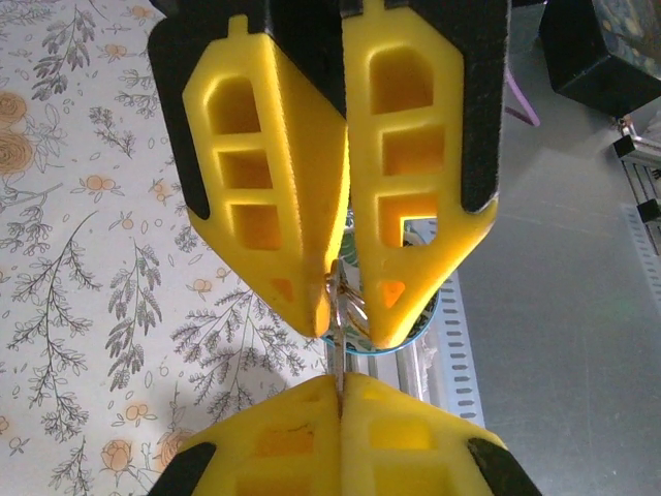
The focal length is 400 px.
Q: What distance separates the floral desk at [93, 258] from the camera?
[A] 11.7 inches
[B] 8.0 inches
[C] 5.5 inches
A: A
Q: Point [536, 51] to the floral desk at [93, 258], how far?
[A] 9.4 inches
[B] 16.4 inches
[C] 5.4 inches
[D] 28.7 inches
A: D
Q: what is distance of point [205, 40] to the camera
[A] 2.9 inches
[B] 9.4 inches
[C] 1.6 inches
[D] 5.3 inches
A: A
